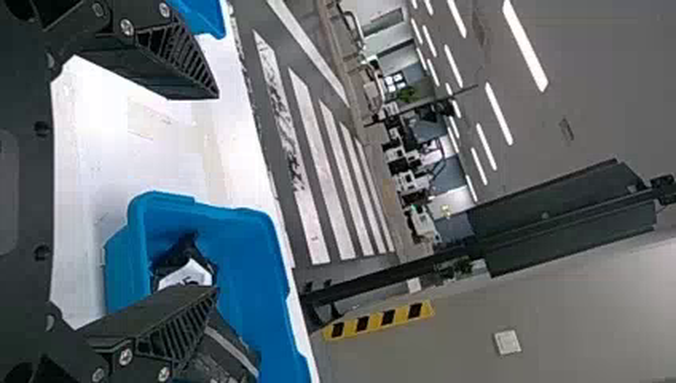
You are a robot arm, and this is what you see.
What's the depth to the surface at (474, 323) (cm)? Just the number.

218.5

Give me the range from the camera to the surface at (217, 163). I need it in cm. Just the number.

56.2

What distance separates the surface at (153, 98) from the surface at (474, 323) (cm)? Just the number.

225.1

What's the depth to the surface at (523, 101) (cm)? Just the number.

498.4

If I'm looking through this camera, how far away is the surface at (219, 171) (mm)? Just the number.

556

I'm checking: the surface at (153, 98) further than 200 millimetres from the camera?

yes

